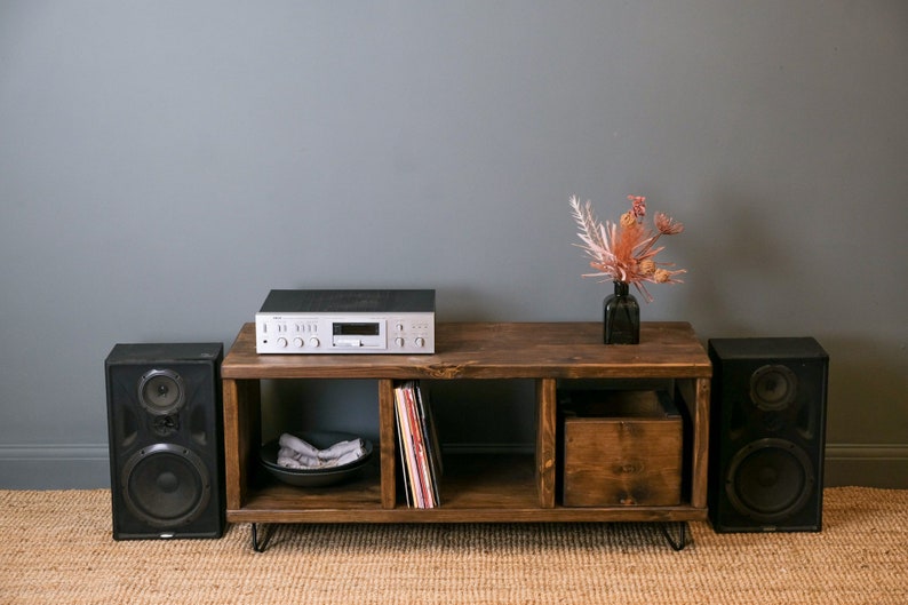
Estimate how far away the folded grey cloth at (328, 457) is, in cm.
287.9
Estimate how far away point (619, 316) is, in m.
2.719
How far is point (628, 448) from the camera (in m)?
2.648
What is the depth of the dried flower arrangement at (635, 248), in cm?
271.1
